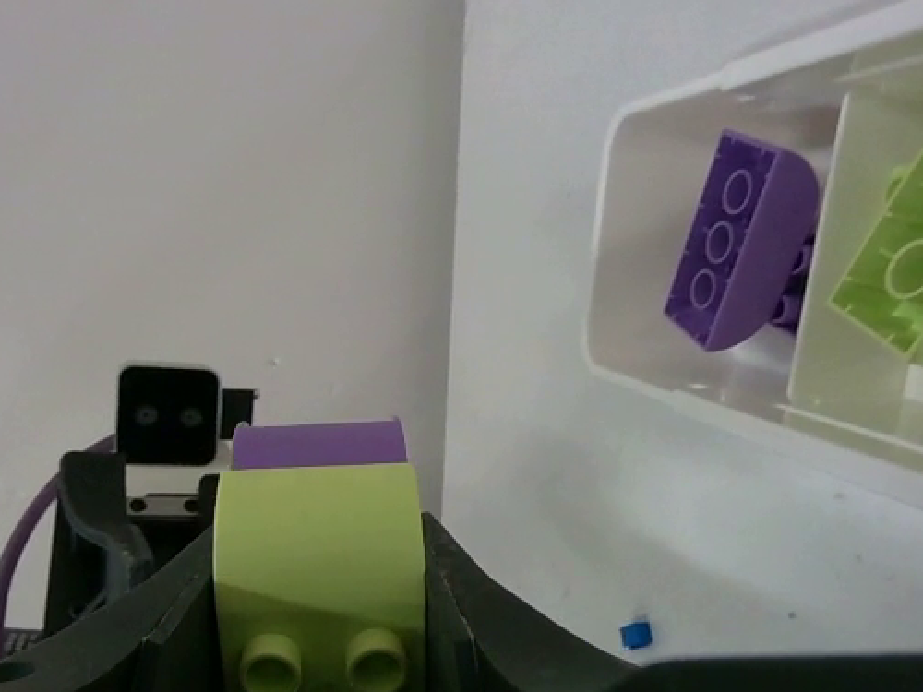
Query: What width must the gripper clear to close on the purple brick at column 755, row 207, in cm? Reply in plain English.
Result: Width-wise, the purple brick at column 755, row 207 comes in at 3.5 centimetres.
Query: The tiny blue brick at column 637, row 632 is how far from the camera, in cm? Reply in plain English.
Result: From where the picture was taken, the tiny blue brick at column 637, row 632 is about 34.5 centimetres away.
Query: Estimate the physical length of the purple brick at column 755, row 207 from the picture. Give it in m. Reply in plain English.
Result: Physically, the purple brick at column 755, row 207 is about 0.062 metres in length.
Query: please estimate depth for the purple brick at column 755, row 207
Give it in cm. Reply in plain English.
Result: The distance from the camera to the purple brick at column 755, row 207 is 21.1 centimetres.
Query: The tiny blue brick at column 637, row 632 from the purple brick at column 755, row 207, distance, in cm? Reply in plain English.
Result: Measured in 3D, the distance from the tiny blue brick at column 637, row 632 to the purple brick at column 755, row 207 is 21.0 centimetres.
